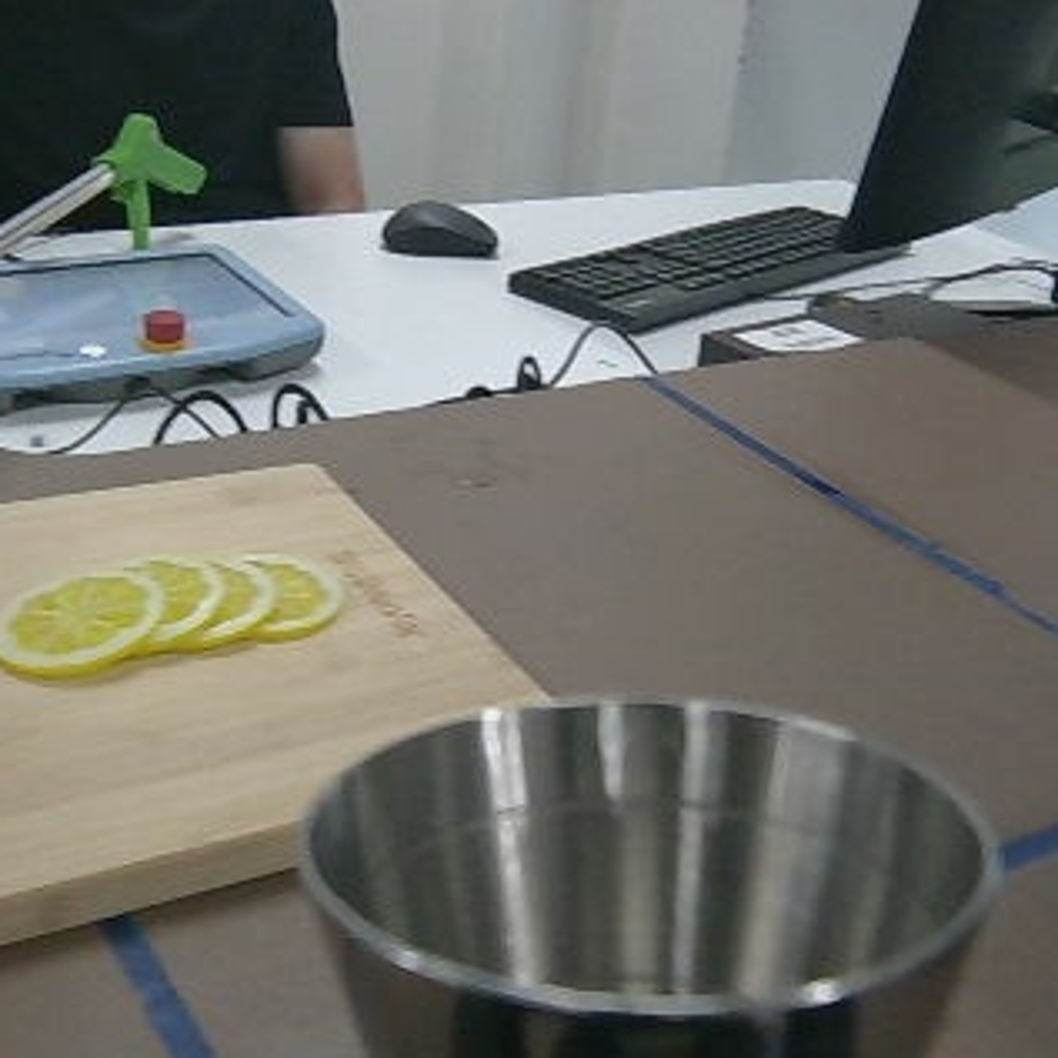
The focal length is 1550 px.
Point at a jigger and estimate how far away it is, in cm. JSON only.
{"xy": [649, 936], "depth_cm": 13.4}
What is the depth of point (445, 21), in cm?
283.8
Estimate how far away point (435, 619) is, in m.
0.565
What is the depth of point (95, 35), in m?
1.489
